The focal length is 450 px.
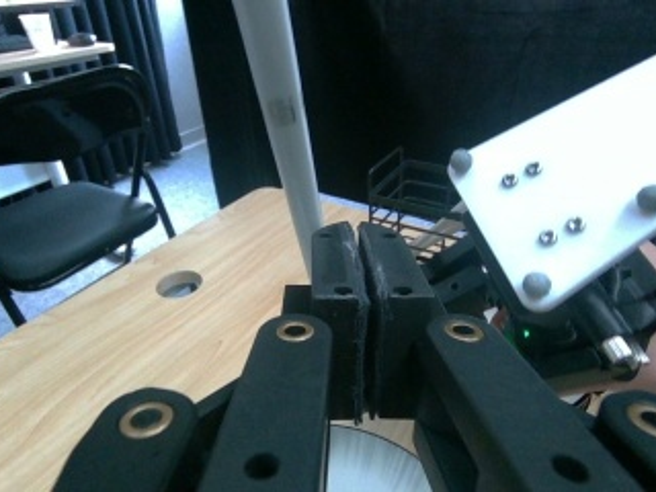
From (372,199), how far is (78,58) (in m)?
1.380

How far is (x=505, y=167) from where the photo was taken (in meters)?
0.131

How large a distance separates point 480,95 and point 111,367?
1162 mm

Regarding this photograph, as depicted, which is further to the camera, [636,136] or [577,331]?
[577,331]

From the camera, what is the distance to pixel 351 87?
1435 mm

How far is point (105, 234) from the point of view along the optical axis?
3.178 ft

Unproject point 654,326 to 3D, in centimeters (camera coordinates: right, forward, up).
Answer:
(10.3, 14.3, -2.6)

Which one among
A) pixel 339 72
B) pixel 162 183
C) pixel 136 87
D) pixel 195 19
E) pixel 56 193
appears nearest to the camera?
pixel 136 87

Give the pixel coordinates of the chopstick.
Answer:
[283, 124]

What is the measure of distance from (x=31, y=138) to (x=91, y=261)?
283mm

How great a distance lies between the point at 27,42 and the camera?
135.2cm

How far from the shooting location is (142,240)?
5.809ft

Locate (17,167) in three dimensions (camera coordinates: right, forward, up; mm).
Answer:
(-1156, 1604, 294)

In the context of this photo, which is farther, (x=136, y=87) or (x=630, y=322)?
(x=136, y=87)

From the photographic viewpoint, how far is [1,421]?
0.337 m

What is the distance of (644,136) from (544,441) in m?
0.101

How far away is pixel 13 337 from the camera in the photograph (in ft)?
1.371

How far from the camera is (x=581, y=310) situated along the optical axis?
0.141 metres
